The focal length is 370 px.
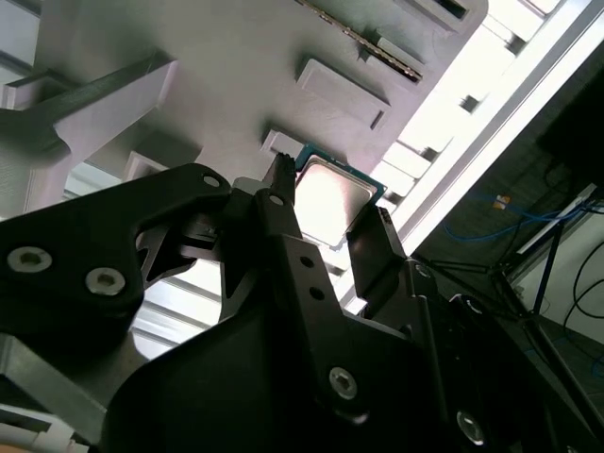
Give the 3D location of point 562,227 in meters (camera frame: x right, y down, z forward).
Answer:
(0.767, 0.010, 1.087)

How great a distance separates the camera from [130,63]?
0.223 m

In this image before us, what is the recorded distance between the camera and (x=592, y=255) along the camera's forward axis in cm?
118.2

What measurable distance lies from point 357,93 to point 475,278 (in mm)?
1262

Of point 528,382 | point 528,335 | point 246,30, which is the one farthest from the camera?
point 528,335

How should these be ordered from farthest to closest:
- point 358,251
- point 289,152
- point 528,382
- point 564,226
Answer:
point 564,226 > point 289,152 > point 358,251 > point 528,382

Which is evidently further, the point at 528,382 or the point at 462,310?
the point at 462,310

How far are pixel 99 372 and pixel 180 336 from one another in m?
0.324

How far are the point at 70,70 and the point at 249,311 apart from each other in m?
0.227

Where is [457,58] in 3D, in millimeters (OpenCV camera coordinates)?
(94, -100, 223)

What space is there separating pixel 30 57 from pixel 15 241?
0.229 meters

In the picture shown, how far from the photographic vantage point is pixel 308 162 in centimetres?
14.1

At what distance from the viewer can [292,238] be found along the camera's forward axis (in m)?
0.095

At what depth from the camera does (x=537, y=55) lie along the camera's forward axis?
0.729 ft

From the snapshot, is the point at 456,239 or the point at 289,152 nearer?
the point at 289,152

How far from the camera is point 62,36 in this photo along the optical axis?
0.216 metres

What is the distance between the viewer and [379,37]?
21.2 cm

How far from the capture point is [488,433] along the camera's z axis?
68mm

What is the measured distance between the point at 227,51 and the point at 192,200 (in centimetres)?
15.4

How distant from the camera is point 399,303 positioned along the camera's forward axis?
0.108 meters

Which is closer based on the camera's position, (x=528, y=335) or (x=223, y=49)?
(x=223, y=49)

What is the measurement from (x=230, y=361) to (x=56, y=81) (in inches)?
9.13

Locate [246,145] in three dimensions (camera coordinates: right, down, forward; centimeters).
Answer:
(-3.6, -5.2, 24.9)
